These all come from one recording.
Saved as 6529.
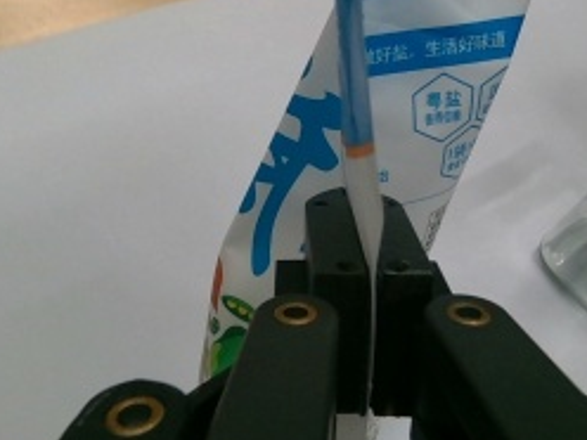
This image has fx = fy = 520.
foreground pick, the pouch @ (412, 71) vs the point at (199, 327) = The pouch @ (412, 71)
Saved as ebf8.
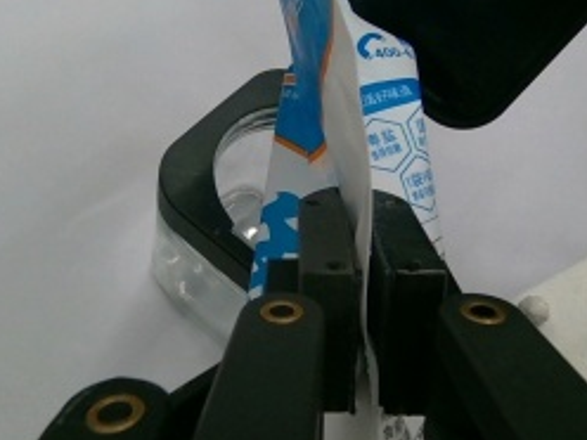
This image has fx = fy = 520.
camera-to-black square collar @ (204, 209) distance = 0.149m
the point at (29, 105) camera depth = 0.240m
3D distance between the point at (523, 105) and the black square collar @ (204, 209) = 0.269m
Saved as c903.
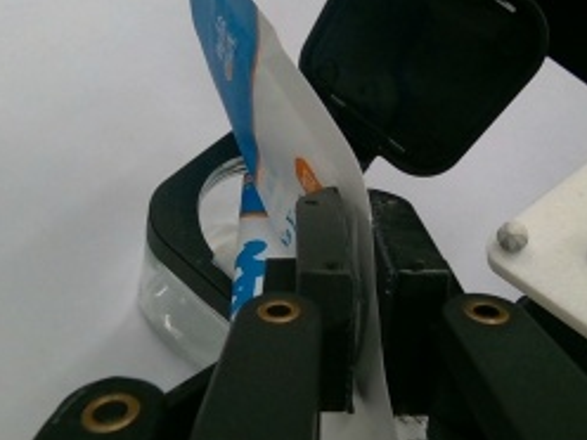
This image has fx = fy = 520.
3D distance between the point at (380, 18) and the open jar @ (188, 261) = 0.106m
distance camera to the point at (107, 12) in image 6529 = 0.361m
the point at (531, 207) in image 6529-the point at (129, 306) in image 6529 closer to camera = The point at (129, 306) in image 6529
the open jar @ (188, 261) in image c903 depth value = 0.163m
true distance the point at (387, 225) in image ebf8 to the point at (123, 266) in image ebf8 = 0.157m
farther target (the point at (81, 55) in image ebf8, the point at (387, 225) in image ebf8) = The point at (81, 55) in image ebf8
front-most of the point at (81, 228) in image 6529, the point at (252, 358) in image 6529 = The point at (252, 358) in image 6529
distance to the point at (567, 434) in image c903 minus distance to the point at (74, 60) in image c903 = -0.246m
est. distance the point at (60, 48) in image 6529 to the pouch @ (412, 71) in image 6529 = 0.265m
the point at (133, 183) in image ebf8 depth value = 0.237m
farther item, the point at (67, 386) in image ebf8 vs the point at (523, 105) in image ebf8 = The point at (523, 105) in image ebf8
